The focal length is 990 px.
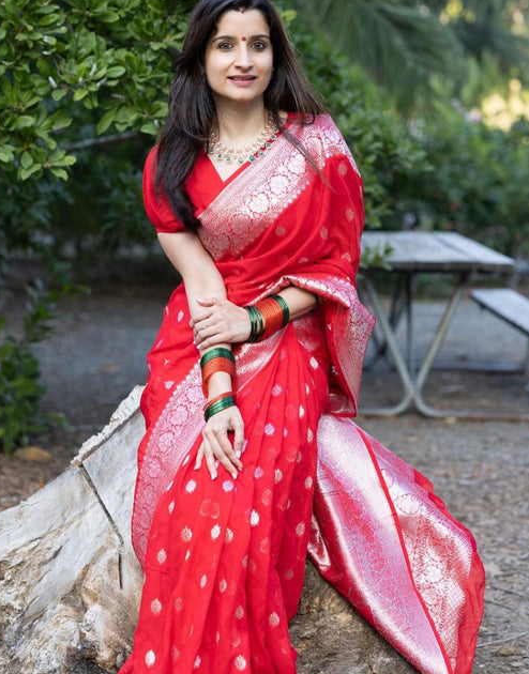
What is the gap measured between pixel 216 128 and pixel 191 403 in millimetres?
715

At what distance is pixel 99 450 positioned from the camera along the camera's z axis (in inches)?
117

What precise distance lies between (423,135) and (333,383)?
319 inches

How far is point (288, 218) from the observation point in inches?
96.5

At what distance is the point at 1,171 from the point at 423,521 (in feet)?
8.52

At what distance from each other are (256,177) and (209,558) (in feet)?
3.07

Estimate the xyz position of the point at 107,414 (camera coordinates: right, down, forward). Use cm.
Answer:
(-88, 44, 559)

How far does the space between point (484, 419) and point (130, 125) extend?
320 centimetres

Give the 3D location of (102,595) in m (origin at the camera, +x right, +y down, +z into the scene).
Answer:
(-0.43, 0.68, 2.62)

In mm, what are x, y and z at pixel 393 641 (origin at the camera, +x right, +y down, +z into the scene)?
(311, 734, 2400)

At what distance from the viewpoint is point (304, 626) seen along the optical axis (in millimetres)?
2522

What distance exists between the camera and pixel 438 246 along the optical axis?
6.00m

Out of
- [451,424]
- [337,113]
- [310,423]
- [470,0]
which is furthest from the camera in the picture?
[470,0]

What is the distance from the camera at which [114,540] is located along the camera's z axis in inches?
108

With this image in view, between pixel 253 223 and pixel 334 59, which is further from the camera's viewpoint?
pixel 334 59

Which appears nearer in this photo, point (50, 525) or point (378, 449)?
point (378, 449)

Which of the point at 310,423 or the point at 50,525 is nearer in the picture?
the point at 310,423

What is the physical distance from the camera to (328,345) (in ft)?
8.33

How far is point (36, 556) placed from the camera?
2.99 metres

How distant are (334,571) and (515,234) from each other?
8.70m

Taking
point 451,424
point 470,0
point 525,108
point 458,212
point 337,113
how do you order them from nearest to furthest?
point 337,113, point 451,424, point 458,212, point 470,0, point 525,108

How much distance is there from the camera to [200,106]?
2524 millimetres

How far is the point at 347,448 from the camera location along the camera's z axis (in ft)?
8.15
